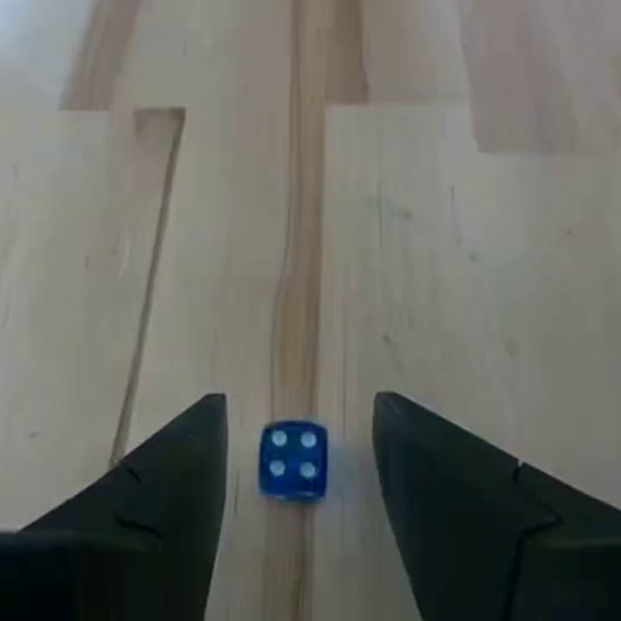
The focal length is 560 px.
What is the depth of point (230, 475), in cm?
12.4
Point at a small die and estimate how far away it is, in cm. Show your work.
Pixel: (295, 461)
Endpoints: (293, 421), (293, 501)
Span in the image = 501 − 421 = 80 px
True span ≈ 1.6 cm
Distance = focal length × true span / span in the image = 560 × 1.6 / 80 = 11.2 cm
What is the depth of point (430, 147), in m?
0.161
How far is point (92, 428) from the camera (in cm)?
13.1
